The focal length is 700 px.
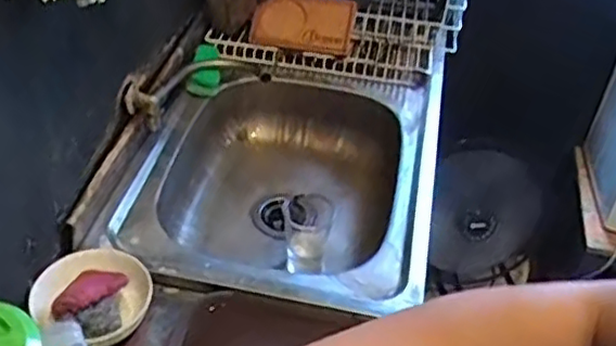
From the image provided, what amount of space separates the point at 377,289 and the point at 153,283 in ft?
1.001

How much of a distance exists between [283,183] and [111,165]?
0.358m

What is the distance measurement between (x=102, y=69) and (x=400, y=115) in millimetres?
529

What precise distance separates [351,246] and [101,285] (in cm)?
47.5

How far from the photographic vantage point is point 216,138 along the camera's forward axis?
129.7cm

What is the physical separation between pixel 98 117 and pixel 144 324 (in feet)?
0.986

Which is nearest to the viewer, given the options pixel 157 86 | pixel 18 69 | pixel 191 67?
pixel 18 69

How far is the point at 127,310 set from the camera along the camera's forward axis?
3.003 feet

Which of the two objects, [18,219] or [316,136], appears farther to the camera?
[316,136]

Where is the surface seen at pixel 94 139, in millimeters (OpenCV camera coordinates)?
(-305, -48, 998)

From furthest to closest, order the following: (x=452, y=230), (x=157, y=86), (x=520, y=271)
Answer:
(x=520, y=271)
(x=452, y=230)
(x=157, y=86)

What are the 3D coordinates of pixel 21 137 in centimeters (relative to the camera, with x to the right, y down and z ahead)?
(-33.1, -4.1, 80.4)

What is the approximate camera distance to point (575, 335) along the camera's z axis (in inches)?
14.17

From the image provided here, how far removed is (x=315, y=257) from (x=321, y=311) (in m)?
0.209

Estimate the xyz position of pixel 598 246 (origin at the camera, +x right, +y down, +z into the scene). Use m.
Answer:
(0.605, 0.154, 1.473)

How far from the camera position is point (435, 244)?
1734 millimetres

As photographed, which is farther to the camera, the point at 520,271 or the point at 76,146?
the point at 520,271

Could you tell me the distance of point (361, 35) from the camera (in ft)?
4.581

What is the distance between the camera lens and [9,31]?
754 mm

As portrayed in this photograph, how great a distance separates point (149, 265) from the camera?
0.959 m

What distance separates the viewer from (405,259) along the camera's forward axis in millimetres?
1010

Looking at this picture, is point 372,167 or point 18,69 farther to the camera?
point 372,167

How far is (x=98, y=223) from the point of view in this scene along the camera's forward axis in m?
0.991
